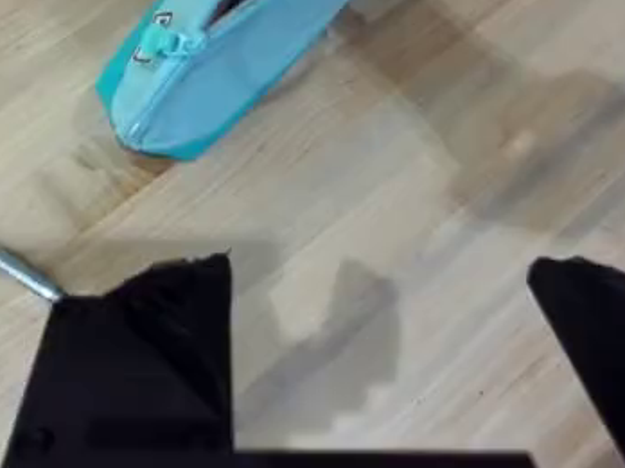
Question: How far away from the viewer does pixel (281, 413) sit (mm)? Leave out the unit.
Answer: 410

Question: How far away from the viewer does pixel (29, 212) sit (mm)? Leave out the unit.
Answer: 379

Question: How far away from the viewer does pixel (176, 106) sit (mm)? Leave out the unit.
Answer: 343

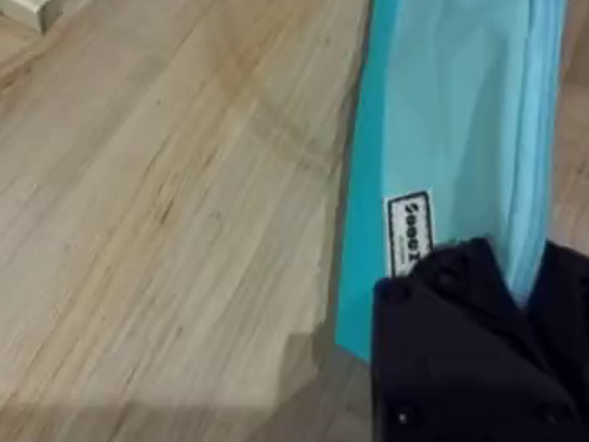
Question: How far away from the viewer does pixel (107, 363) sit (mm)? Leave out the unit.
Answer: 233

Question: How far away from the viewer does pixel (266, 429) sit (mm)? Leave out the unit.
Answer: 232

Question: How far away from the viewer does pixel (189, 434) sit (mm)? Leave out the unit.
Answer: 228

